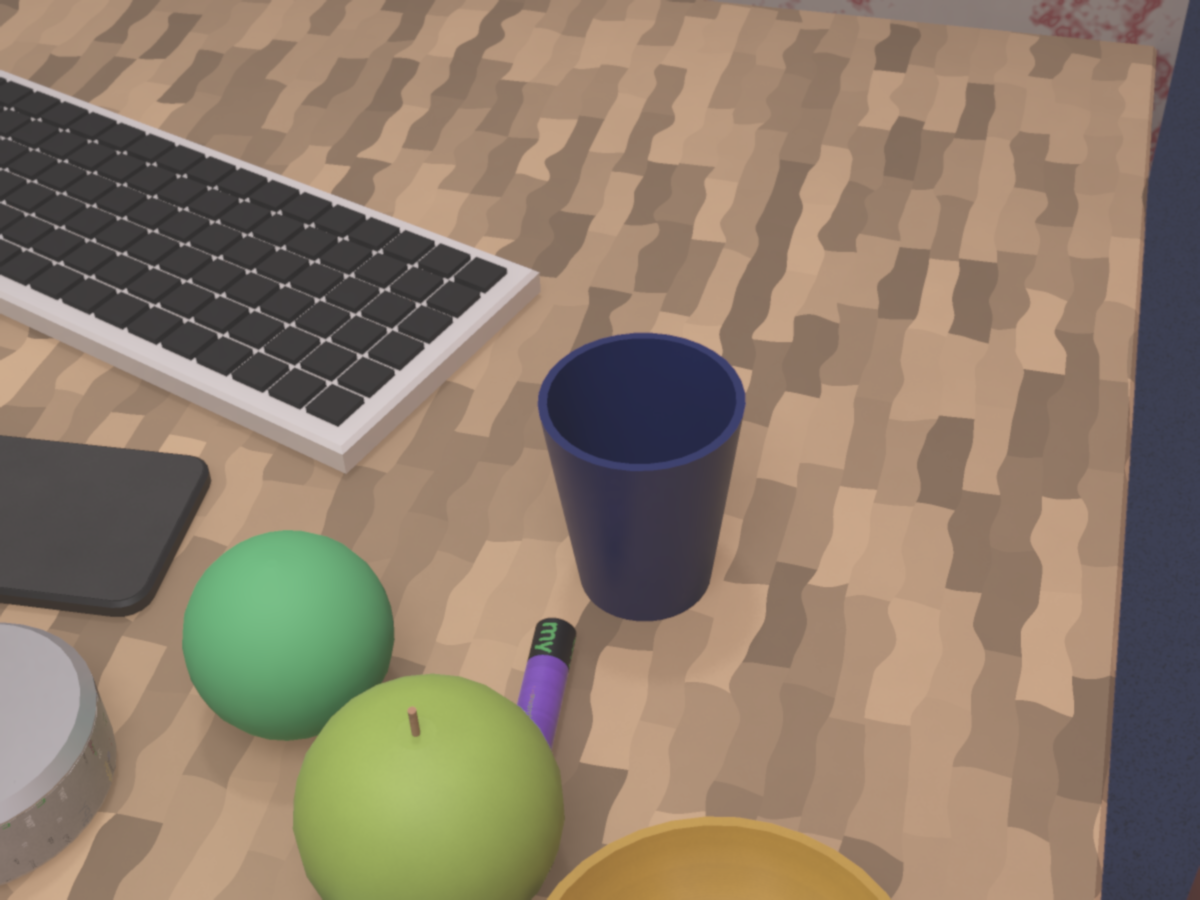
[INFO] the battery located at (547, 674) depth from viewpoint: 0.541 m
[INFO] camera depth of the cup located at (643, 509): 0.526 m
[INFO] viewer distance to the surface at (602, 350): 0.557 m
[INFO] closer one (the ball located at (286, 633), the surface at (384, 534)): the ball located at (286, 633)
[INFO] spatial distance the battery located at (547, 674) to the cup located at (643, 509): 0.064 m
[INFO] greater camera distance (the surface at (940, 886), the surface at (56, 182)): the surface at (56, 182)
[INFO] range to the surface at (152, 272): 0.703 m
